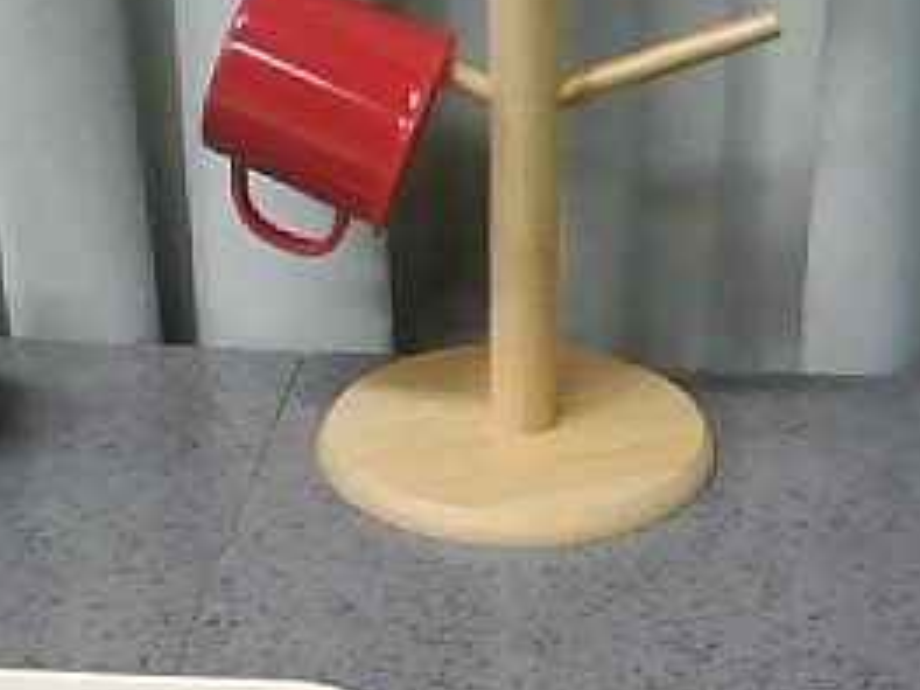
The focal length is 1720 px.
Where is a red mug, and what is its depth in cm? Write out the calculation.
Position in the image: (323, 89)
Opposite edges: (213, 79), (407, 157)
Apparent span = √((407 - 213)² + (157 - 79)²) = 209 px
Actual span ≈ 6.8 cm
Distance = focal length · actual span / apparent span = 1720 · 6.8 / 209 = 56.0 cm
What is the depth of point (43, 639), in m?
0.539
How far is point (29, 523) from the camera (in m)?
0.598
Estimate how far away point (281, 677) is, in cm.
52.8
